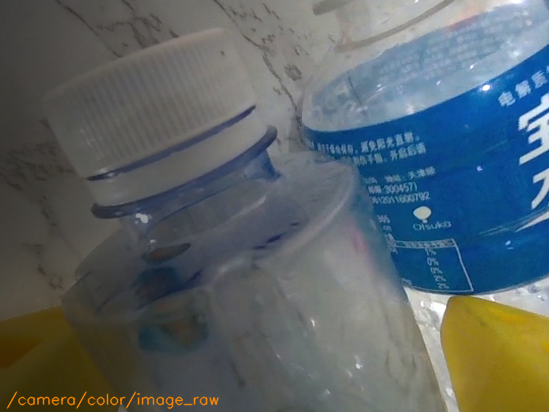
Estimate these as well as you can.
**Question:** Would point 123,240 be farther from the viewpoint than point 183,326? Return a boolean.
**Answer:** true

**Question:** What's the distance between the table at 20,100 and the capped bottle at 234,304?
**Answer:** 0.058 metres

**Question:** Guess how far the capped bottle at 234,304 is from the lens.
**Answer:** 0.066 metres

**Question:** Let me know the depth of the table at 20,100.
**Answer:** 0.078 metres

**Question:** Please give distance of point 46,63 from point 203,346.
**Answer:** 0.063 metres

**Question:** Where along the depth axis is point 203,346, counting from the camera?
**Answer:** 0.066 metres

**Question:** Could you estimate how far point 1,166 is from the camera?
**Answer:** 0.078 metres

